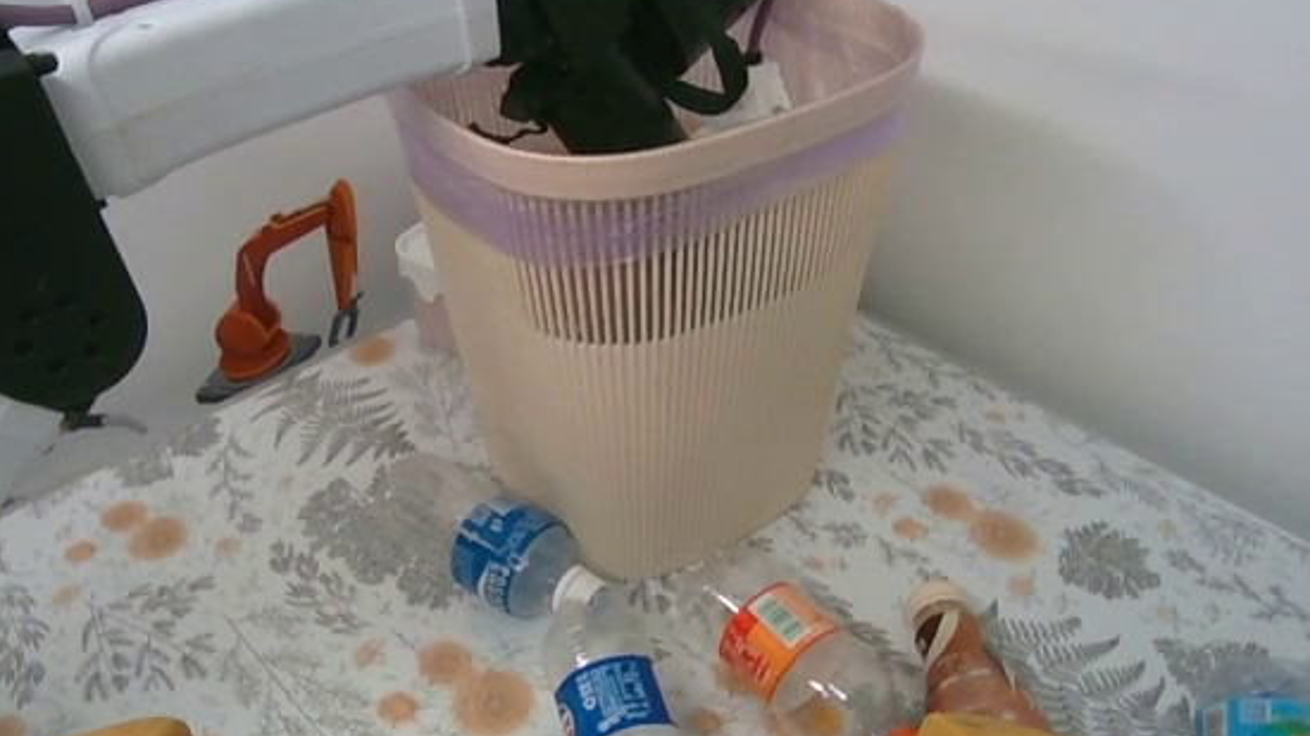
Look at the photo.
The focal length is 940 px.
Cutting the photo along a vertical line between the blue label near (613, 696) and the brown bottle near (963, 675), which half, left or right, would the blue label near (613, 696) end up in?
A. right B. left
=> B.
If the image's left-right axis were reversed, which side of the blue label near (613, 696) would the brown bottle near (963, 675) be on: left or right?
A. left B. right
=> A.
